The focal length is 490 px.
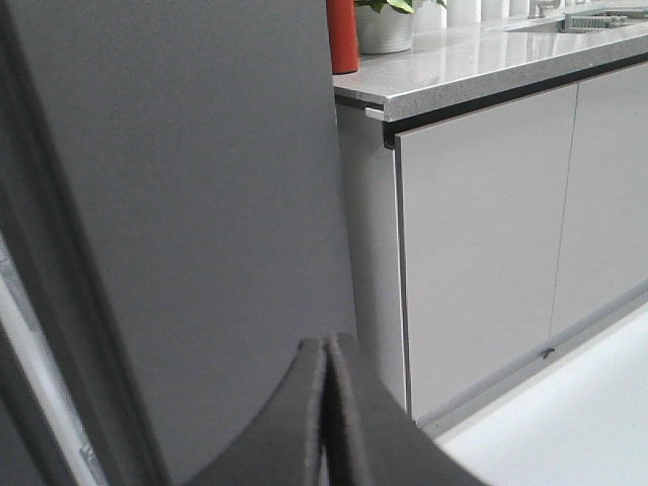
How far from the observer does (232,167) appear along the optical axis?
689 millimetres

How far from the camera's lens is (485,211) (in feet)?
3.706

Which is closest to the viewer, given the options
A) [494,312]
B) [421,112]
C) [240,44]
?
[240,44]

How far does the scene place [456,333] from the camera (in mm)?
1200

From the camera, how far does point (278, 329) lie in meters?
0.818

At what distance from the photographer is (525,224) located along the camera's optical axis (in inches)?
48.43

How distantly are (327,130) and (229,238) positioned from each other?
224mm

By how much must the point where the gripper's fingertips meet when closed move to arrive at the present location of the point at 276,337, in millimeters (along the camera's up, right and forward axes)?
(-142, -85, 702)

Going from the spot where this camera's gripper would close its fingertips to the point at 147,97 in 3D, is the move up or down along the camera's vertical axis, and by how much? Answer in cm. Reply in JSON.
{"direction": "up", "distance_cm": 19.2}

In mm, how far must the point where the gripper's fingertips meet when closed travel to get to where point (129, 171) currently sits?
554

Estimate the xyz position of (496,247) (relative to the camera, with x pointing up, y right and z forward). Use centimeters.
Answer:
(-3.6, 40.5, 119.4)

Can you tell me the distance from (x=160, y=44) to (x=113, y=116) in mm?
101

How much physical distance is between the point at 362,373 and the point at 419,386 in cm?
115.4

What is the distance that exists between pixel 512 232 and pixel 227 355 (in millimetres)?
774

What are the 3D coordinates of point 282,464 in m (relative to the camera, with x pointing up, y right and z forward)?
(-0.031, -0.006, 0.066)

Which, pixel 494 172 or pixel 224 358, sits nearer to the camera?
pixel 224 358

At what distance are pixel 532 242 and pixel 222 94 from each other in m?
0.928

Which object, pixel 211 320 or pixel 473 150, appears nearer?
pixel 211 320

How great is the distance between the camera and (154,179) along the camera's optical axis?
0.627 m

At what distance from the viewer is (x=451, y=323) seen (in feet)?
3.857

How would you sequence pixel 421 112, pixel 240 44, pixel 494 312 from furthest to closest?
pixel 494 312, pixel 421 112, pixel 240 44

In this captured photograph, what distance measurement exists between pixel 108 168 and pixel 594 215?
1263 mm

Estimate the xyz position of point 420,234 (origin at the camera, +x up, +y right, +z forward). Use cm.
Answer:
(-0.4, 19.1, 101.9)

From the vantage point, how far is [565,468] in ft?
3.501

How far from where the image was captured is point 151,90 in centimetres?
59.4

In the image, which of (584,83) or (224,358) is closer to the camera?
(224,358)

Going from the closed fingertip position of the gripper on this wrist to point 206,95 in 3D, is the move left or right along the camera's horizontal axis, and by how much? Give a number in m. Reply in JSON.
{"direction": "left", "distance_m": 0.157}
